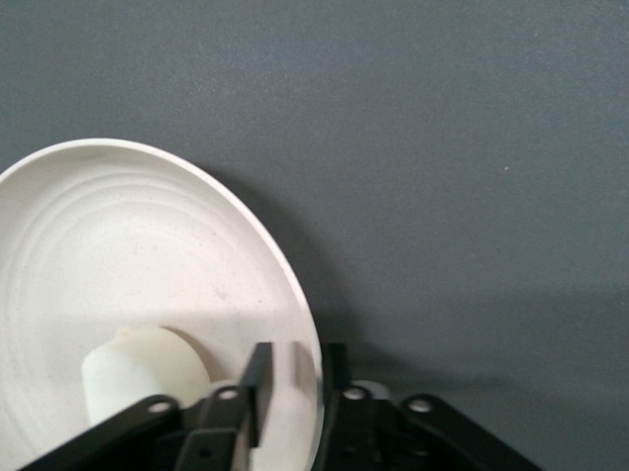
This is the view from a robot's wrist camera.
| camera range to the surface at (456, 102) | 15 cm. |
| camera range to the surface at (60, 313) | 20 cm. |
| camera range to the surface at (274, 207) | 17 cm. |
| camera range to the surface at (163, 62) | 18 cm. |
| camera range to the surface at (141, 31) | 18 cm. |
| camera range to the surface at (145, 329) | 18 cm. |
